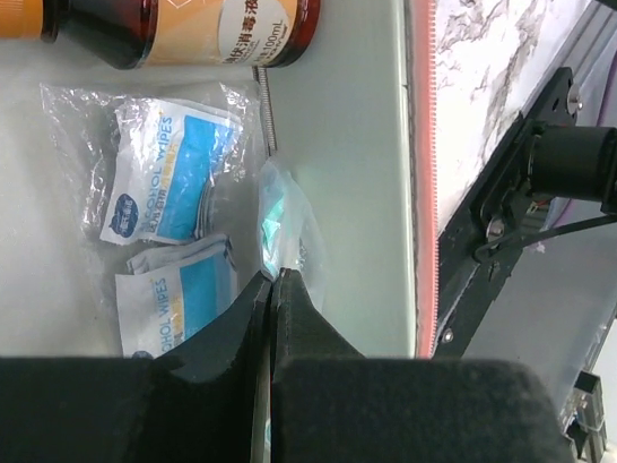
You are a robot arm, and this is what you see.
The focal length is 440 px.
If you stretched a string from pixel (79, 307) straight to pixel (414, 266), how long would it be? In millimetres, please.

~121 millimetres

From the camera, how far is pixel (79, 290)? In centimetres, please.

~15.2 centimetres

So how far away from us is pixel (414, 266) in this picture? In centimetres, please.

~16.7 centimetres

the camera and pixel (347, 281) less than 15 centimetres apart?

no

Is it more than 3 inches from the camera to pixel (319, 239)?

yes

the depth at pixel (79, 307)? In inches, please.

~6.0 inches

